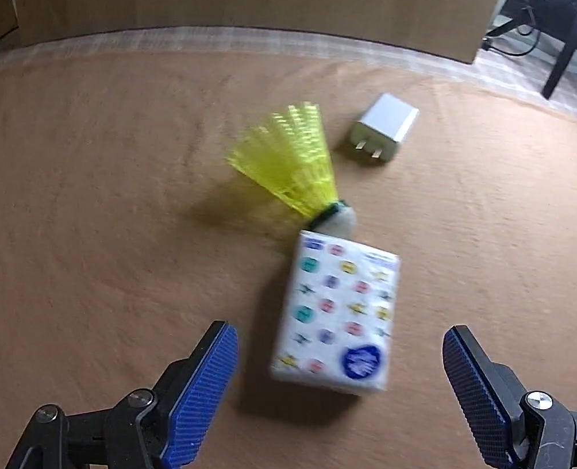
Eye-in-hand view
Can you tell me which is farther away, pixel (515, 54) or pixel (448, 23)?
Pixel (515, 54).
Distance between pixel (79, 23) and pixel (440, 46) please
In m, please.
Roughly 0.41 m in a straight line.
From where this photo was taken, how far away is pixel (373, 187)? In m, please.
That's 0.24 m.
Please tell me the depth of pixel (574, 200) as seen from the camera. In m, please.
That's 0.26 m.
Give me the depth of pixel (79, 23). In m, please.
It's roughly 0.29 m from the lens.
